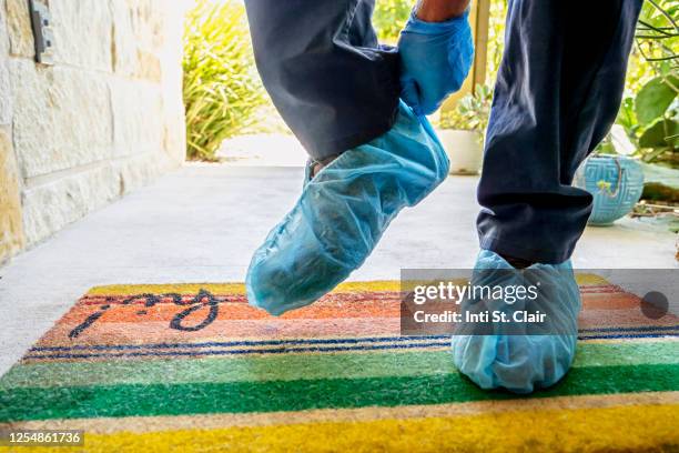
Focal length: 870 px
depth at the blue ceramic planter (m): 2.57
